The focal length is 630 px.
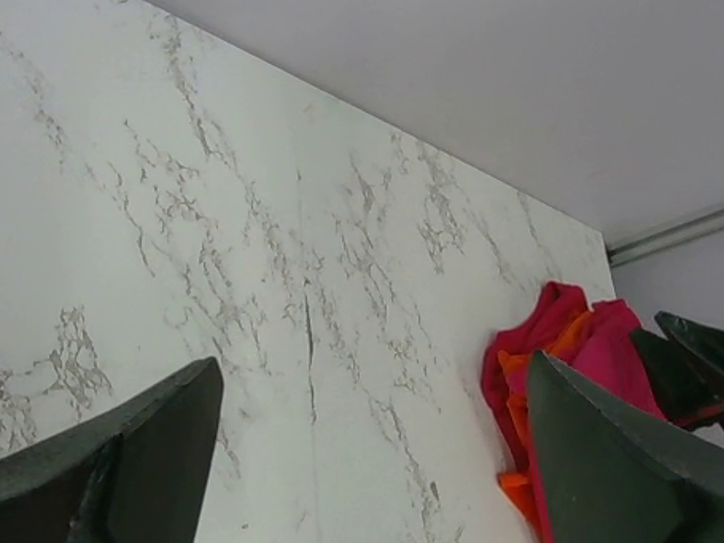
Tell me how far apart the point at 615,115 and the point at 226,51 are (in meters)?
0.36

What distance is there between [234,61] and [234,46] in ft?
0.04

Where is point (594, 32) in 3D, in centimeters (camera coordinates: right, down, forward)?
(17.9, -18.4, 48.1)

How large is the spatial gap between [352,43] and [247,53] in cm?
7.9

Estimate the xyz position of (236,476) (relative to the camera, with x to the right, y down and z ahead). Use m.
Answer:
(-0.071, 0.117, 0.351)

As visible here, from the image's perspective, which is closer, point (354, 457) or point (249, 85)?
point (354, 457)

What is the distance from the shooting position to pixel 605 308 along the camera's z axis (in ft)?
2.11

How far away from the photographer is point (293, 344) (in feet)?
1.35

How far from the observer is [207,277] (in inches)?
15.05

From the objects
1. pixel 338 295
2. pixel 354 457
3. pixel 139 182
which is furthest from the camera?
pixel 338 295

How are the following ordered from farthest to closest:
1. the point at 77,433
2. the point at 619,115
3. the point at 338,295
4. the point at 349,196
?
the point at 619,115 → the point at 349,196 → the point at 338,295 → the point at 77,433

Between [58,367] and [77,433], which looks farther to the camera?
[58,367]

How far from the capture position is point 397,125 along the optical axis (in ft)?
1.89

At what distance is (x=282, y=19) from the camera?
450 millimetres

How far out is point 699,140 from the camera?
63.7 cm

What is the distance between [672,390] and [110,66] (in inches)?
19.63

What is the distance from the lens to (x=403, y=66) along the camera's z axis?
0.51 m

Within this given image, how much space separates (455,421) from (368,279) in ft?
0.45

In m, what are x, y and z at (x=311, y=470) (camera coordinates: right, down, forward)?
(-0.032, 0.125, 0.388)

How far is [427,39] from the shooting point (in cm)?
47.8

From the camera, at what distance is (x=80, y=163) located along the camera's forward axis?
0.35 meters

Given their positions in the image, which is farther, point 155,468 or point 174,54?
point 174,54

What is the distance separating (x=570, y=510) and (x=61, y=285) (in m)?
0.28
